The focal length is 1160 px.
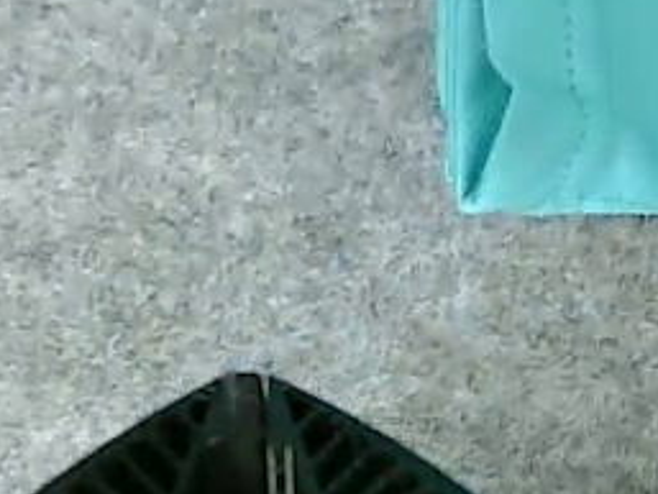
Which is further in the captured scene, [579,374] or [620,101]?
[579,374]

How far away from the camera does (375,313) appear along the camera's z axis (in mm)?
195

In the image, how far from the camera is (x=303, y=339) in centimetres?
19.7

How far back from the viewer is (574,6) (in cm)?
15.5

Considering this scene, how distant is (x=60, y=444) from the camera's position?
0.205 m

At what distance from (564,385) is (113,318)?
0.078 meters

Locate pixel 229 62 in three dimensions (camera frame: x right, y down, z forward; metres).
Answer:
(-0.015, -0.028, 0.176)

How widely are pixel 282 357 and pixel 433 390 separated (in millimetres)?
27

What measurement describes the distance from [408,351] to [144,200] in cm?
5.1

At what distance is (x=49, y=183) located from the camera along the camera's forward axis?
18.4 centimetres

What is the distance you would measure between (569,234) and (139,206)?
0.070 metres

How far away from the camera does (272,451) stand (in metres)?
0.122

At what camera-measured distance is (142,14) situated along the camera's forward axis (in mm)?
172

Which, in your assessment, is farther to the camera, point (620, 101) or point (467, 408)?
point (467, 408)

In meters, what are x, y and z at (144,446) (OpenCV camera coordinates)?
(-0.019, 0.020, 0.118)

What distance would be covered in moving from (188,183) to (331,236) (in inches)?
0.98

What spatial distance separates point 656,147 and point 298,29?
0.055 metres

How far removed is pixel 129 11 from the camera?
172 mm

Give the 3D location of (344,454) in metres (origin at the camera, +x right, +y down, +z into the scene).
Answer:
(0.002, 0.021, 0.119)

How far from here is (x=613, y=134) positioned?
162 millimetres
